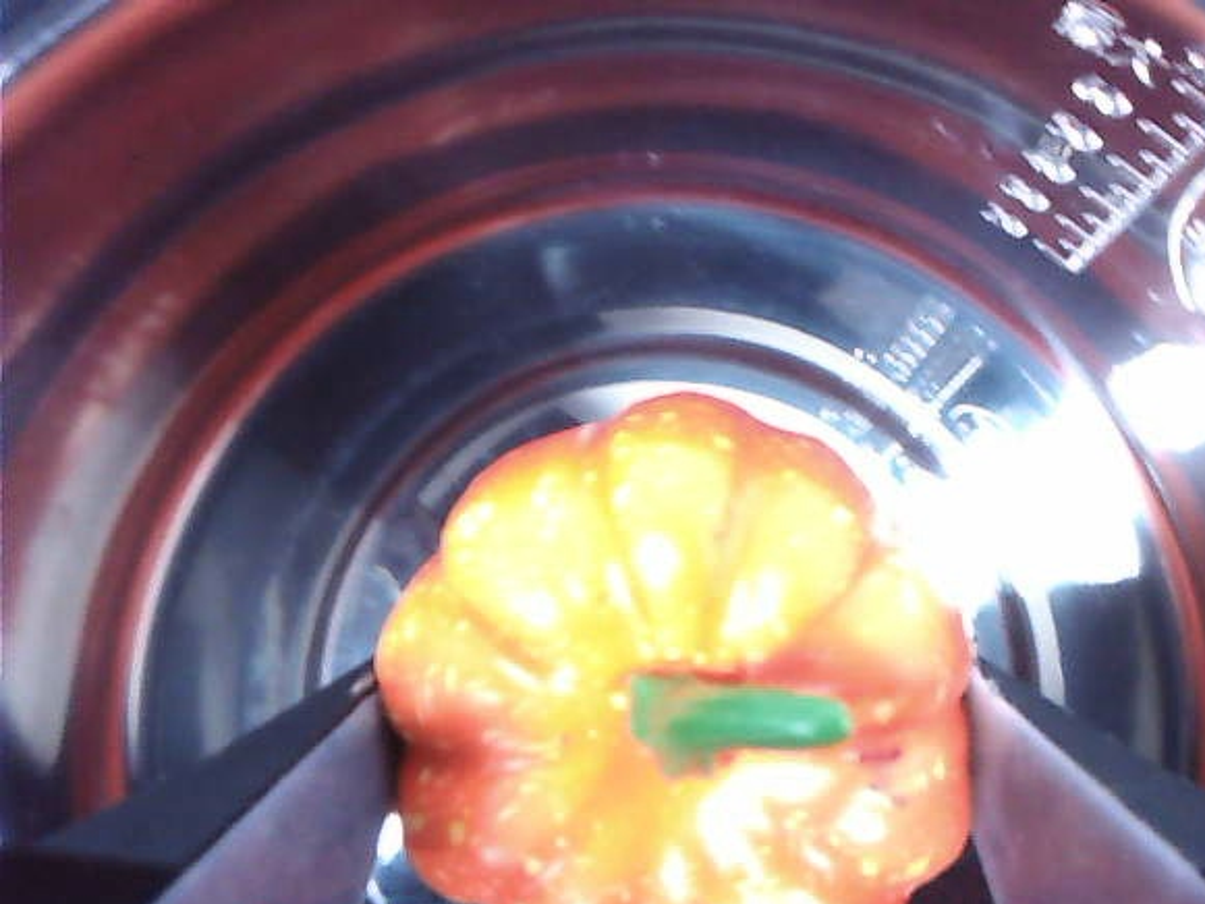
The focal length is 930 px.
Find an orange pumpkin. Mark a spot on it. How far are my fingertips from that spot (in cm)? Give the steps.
Where the fingertips would meet: pixel (679, 674), depth ~ 13.4 cm
Orange pumpkin: pixel (675, 726), depth ~ 10.5 cm
Forward = object depth - fingertip depth = 10.5 - 13.4 = -2.9 cm
Right of the fingertips ~ 0.0 cm
Down from the fingertips ~ 0.0 cm
Distance = sqrt(forward**2 + right**2 + down**2) = sqrt((-2.9)**2 + 0.0**2 + 0.0**2) = 2.9 cm
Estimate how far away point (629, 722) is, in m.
0.111
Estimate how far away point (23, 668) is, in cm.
13.8
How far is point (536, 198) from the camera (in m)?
0.166
